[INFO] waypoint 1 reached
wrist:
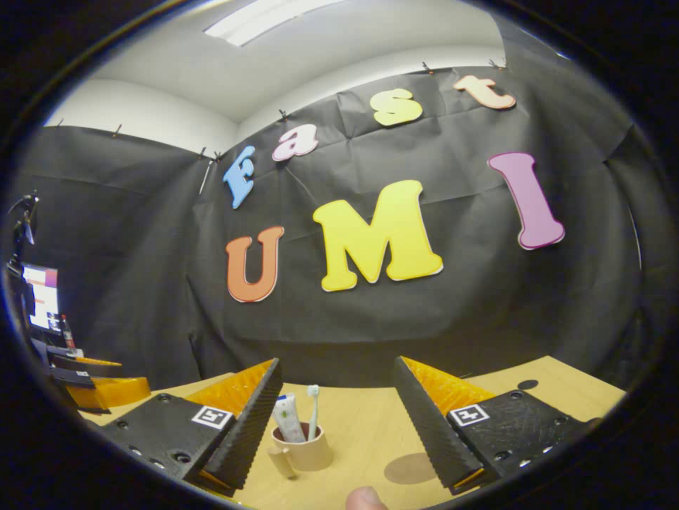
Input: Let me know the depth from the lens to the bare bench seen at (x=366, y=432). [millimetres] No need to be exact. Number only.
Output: 314
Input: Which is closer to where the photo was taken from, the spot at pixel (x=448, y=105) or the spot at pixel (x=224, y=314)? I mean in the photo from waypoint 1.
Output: spot at pixel (x=448, y=105)
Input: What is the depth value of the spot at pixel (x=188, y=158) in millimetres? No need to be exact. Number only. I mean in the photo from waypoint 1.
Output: 1082
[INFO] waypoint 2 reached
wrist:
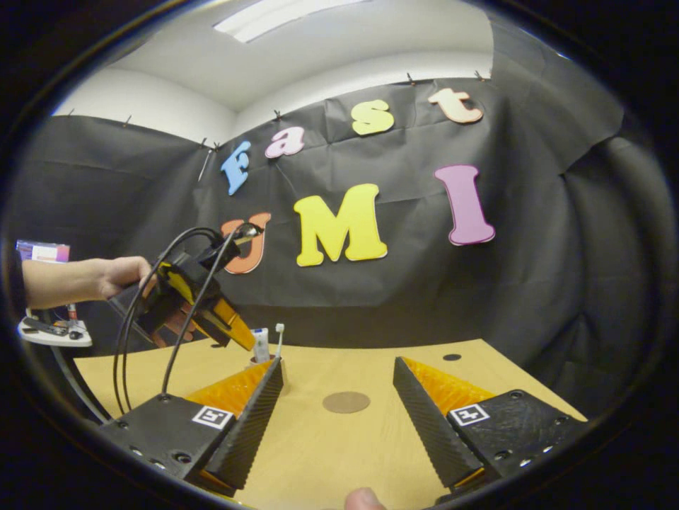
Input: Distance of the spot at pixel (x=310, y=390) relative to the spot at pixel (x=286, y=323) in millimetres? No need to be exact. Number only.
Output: 482
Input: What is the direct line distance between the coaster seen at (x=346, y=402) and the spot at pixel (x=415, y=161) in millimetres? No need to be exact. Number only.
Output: 877
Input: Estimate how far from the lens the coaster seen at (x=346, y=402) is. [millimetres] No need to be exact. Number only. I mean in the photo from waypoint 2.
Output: 363
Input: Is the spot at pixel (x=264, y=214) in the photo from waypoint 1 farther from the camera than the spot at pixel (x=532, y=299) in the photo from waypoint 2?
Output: Yes
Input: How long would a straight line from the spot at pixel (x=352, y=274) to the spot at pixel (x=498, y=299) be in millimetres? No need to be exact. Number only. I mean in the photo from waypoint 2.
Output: 523
